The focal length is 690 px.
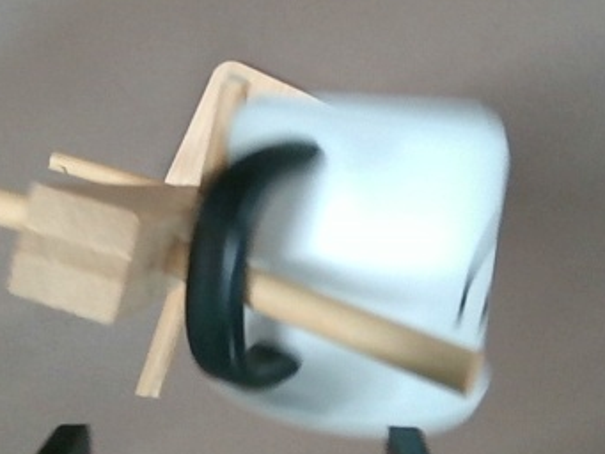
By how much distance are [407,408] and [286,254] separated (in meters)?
0.053

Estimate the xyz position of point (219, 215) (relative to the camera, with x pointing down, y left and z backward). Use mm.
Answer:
(-3, 19, -157)

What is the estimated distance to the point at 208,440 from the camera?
0.497 meters

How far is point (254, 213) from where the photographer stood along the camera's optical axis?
0.159 m

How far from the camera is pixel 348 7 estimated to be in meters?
0.471

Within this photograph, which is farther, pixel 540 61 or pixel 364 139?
pixel 540 61

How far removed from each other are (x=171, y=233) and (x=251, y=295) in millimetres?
26

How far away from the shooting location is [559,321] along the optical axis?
46.7 cm

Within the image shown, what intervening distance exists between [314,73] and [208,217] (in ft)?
1.102

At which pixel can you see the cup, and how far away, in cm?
(371, 266), 18.4 cm

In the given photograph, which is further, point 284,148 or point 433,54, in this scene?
point 433,54

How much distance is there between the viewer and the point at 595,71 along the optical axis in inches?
17.98

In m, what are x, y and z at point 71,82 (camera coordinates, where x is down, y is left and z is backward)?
(-0.105, 0.168, -0.494)

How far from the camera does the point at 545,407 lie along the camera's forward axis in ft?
1.545

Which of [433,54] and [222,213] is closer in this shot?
[222,213]

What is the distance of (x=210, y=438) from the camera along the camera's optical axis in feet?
1.629

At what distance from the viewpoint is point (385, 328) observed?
0.150m
